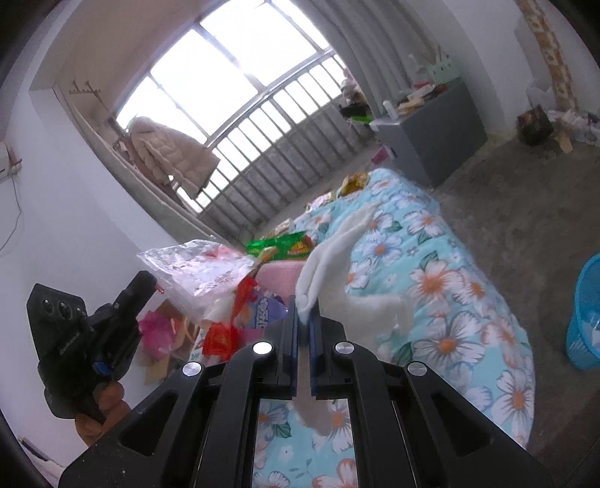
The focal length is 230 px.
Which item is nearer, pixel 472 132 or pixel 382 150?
pixel 472 132

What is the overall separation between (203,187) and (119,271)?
1.174m

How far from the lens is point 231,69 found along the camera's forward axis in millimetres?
1840

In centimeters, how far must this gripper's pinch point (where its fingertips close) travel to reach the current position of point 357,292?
18.4

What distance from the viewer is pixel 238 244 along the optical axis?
8.201 feet

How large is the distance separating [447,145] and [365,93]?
55.9 cm

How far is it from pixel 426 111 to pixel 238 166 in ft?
6.285

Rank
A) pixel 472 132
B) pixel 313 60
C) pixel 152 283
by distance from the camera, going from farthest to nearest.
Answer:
1. pixel 313 60
2. pixel 472 132
3. pixel 152 283

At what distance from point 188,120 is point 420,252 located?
2724 millimetres

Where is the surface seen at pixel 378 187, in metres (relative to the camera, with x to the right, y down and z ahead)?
(0.149, -0.124, 0.451)

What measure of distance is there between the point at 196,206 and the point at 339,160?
5.523 ft

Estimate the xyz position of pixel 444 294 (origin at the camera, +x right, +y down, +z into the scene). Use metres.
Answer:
(0.148, 0.050, 0.211)

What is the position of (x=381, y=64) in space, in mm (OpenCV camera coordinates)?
(456, -1100, 1009)

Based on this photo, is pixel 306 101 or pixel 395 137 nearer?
pixel 395 137

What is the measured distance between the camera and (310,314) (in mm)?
100

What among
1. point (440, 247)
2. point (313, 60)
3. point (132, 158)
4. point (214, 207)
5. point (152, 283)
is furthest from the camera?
point (214, 207)

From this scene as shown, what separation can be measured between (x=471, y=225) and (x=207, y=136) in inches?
100.58

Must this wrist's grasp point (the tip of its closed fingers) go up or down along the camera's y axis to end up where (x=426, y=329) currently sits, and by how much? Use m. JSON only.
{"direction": "down", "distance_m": 0.045}

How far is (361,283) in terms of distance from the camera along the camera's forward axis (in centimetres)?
30.4

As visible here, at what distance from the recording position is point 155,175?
1.560 m

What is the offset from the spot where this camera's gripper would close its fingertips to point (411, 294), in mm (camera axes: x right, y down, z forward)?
(119, 17, 111)

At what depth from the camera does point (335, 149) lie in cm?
228.4

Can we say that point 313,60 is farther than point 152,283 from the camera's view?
Yes

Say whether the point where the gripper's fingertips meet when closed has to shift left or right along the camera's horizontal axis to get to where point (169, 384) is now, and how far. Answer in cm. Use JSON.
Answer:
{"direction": "left", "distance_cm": 4.5}

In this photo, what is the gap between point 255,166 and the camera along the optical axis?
7.526 feet

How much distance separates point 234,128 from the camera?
2.051 meters

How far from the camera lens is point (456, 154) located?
1013 mm
